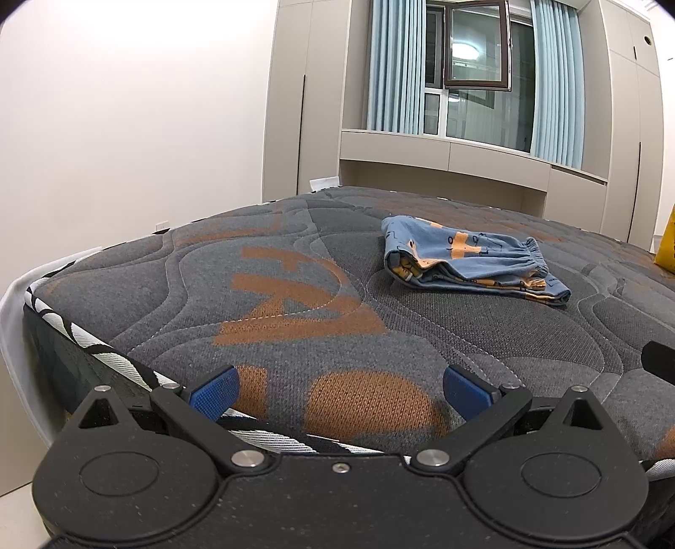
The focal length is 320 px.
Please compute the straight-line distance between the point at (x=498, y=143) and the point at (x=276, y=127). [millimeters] 1809
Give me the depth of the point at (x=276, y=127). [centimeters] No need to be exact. 188
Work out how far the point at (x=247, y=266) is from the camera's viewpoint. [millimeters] 309
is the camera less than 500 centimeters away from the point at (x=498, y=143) yes
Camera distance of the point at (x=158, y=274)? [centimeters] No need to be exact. 29
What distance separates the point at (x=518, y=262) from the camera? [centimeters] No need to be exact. 31
